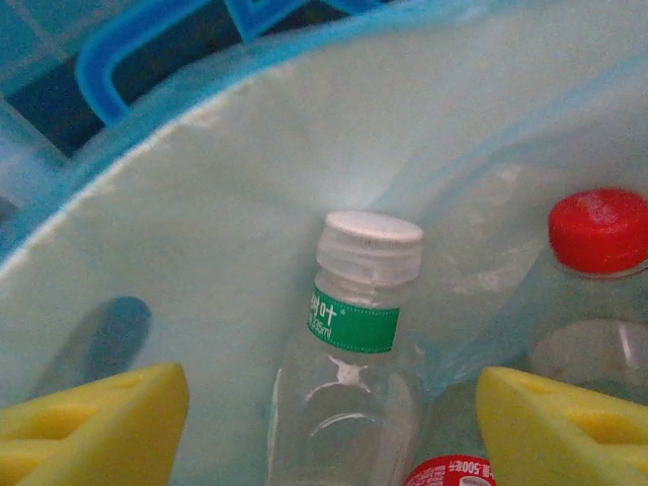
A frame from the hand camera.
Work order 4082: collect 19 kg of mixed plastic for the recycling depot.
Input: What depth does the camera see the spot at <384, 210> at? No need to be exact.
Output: roughly 141 millimetres
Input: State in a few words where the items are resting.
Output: Inside a plastic-lined bin
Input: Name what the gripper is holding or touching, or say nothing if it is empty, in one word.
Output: Nothing
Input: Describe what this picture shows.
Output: Two yellow gripper fingers reach into a bin with a pale plastic liner, where there are clear plastic bottles, one with a white cap and a green label and one with a red cap.
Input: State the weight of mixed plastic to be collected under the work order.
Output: The work order calls for 19 kg of mixed plastic.
